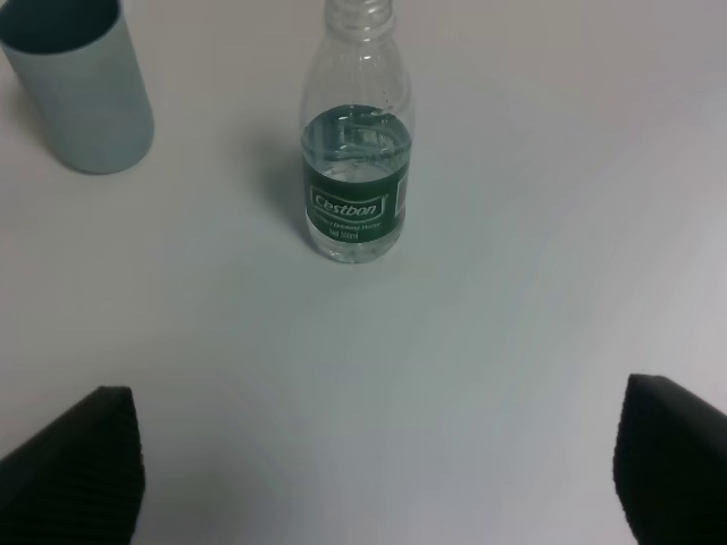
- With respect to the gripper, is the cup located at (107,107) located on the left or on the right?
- Pretty sure it's left.
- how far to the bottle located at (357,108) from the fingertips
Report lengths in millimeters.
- It's 236 mm.
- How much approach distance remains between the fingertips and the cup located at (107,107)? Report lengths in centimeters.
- Around 32.3 cm forward.
